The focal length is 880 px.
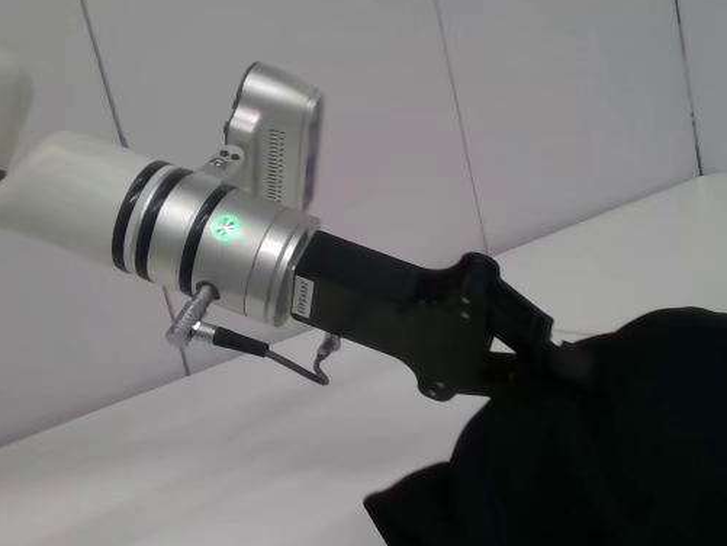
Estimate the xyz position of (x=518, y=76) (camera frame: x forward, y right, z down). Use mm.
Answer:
(1036, 185, -234)

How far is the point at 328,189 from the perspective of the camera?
3.011 ft

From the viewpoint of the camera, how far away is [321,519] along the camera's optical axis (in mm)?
470

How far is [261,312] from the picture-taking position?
423mm

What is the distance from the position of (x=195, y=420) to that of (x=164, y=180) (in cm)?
30.9

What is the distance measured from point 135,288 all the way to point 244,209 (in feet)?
1.372

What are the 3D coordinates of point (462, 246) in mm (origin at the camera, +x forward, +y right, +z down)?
(1019, 115, -31)

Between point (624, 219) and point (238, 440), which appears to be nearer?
point (238, 440)

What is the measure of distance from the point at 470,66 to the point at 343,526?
0.667m

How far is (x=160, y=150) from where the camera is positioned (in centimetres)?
81.7

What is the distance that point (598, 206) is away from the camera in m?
1.127

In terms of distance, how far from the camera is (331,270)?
16.20 inches

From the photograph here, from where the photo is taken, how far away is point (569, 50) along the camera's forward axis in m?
1.072

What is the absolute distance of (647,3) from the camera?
44.49 inches

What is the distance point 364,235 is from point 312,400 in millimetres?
311

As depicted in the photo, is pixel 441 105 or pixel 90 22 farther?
pixel 441 105

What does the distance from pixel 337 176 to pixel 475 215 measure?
0.628ft

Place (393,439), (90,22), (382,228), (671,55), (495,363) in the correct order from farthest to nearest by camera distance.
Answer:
1. (671,55)
2. (382,228)
3. (90,22)
4. (393,439)
5. (495,363)

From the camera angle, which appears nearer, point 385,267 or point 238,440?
point 385,267

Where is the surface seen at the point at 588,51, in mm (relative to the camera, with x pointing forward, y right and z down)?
(1088, 282, -277)

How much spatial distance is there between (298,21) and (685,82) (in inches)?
23.04

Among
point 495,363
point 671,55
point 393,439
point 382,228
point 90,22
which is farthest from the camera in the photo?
point 671,55

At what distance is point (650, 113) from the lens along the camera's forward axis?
3.792 feet
